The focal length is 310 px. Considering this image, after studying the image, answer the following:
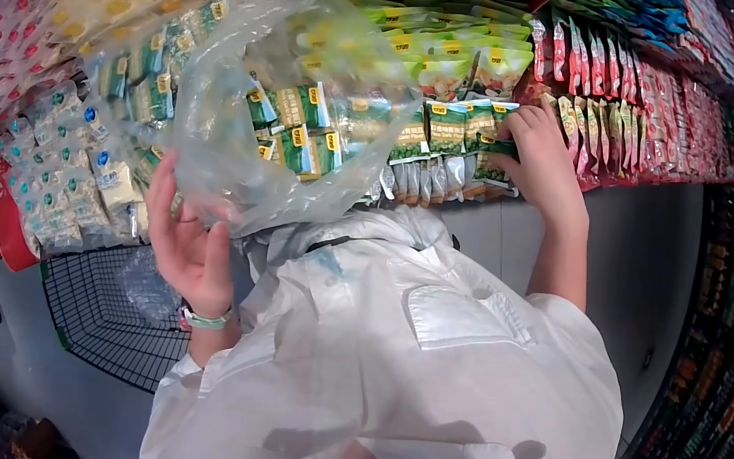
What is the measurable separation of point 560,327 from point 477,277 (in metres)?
0.109

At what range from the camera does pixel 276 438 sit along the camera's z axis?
16.5cm

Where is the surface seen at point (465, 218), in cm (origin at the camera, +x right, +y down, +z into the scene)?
(44.7, -5.3, 137.1)

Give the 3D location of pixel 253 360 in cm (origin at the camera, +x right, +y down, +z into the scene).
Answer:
(-9.0, 10.5, 22.3)

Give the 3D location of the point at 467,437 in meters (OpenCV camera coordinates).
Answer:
(0.066, 0.126, 0.153)

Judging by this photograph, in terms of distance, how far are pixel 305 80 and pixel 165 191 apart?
0.226m

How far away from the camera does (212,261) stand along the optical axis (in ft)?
0.723

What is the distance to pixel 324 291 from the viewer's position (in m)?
0.294

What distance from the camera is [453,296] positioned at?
0.841 feet

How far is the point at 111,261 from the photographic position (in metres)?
0.865

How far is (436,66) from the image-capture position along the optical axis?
325 mm

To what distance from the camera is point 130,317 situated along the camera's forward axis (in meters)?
0.912

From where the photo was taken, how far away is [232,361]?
0.767 ft

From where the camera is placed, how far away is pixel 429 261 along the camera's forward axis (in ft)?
1.190

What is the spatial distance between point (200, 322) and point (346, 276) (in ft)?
0.508

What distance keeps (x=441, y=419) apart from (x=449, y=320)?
3.25 inches
